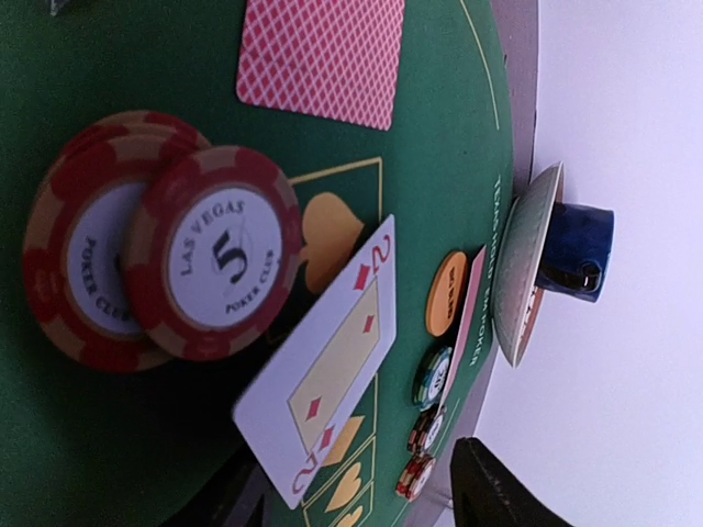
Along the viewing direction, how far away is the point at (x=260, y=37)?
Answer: 69mm from the camera.
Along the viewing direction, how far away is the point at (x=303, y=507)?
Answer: 136mm from the camera.
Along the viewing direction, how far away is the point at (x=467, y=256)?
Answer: 223mm from the camera.
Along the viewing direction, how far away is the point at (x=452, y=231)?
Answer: 191mm from the camera.
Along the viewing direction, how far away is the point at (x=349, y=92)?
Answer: 99mm from the camera.
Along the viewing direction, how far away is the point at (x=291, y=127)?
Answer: 85mm from the camera.
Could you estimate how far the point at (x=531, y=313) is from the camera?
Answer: The point at (x=531, y=313) sits about 406mm away.
